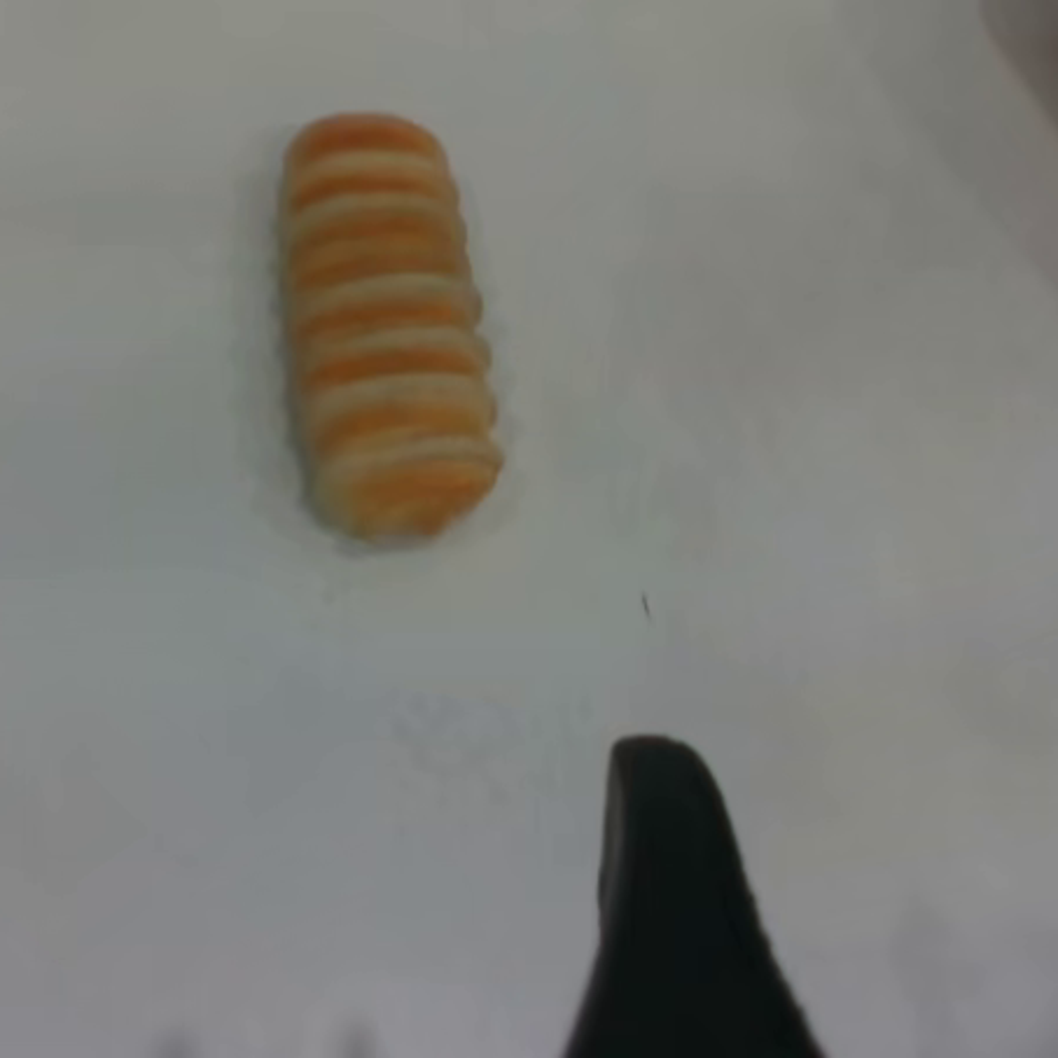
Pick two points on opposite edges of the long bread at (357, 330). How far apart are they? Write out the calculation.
Actual size ≈ 6.4 cm
Endpoints: (288, 339), (482, 314)
Apparent size = √((482 - 288)² + (339 - 314)²) = 196 px
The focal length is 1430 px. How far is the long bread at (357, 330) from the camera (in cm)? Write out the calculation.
Depth = focal length · actual size / apparent size = 1430 · 6.4 / 196 = 46.7 cm
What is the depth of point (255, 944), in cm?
40.7
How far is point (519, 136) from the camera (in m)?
0.530
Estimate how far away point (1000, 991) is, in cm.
43.3
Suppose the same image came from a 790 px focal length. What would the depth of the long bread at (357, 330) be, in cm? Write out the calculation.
Depth = focal length · actual size / apparent size = 790 · 6.4 / 196 = 25.8 cm
